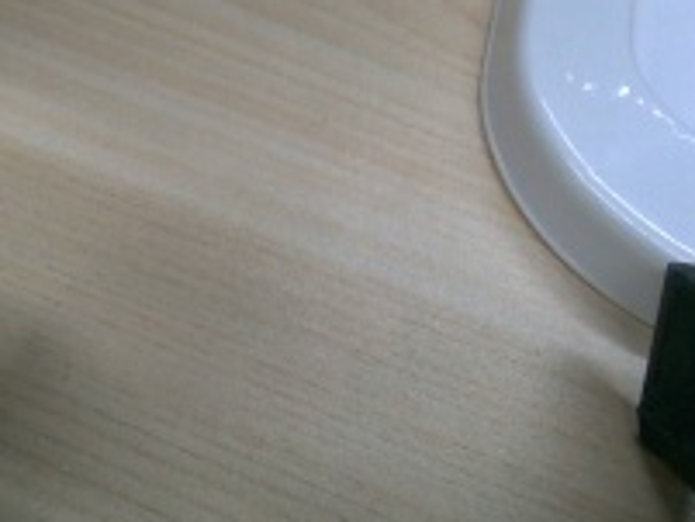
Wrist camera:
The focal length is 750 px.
Of pixel (119, 150) and pixel (157, 516), which lies nearer to the camera?
Answer:
It looks like pixel (157, 516) is nearer.
Of pixel (46, 371) and pixel (433, 133), which lies nearer to the camera?
Answer:
It looks like pixel (46, 371) is nearer.
From where this photo was taken, how far away is pixel (617, 233), in centimetres?
Answer:
Approximately 10.7 cm.
What's the depth of pixel (468, 357) in this frame, in centimetres?
Answer:
The camera is 10.6 cm from pixel (468, 357).
